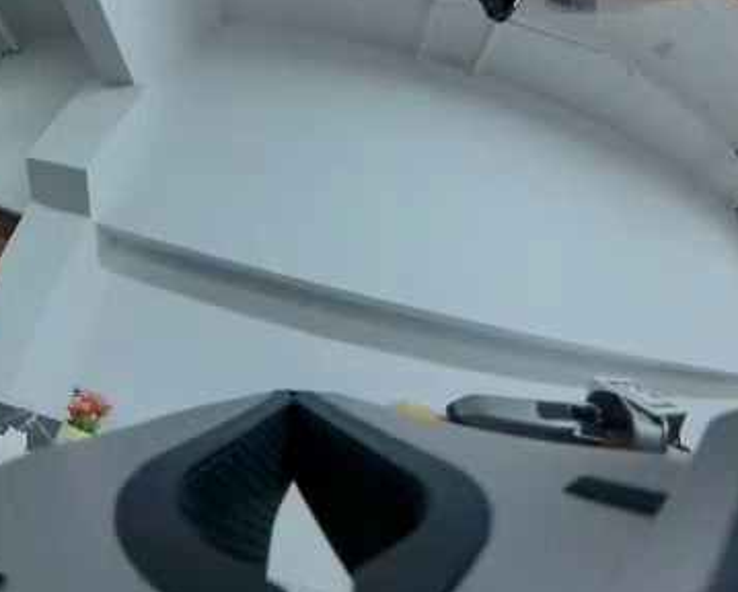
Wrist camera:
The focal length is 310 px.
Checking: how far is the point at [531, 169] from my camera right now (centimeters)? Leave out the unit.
147.4

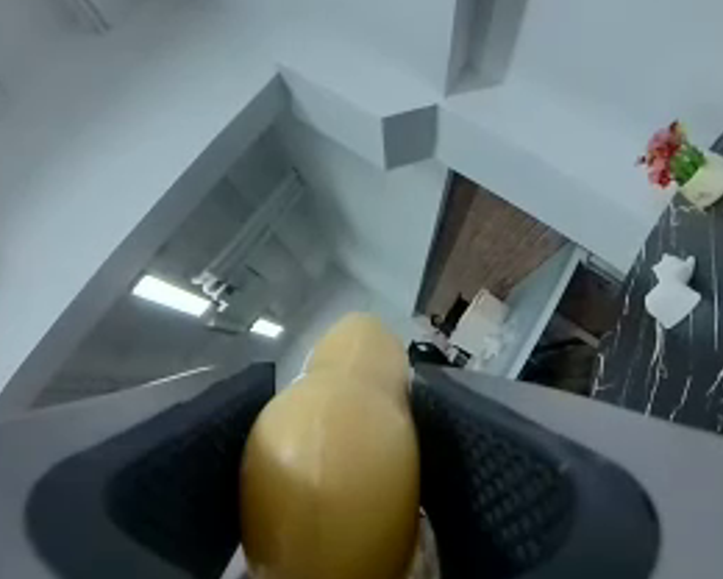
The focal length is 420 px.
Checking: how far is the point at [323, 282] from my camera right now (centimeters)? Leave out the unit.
583.0

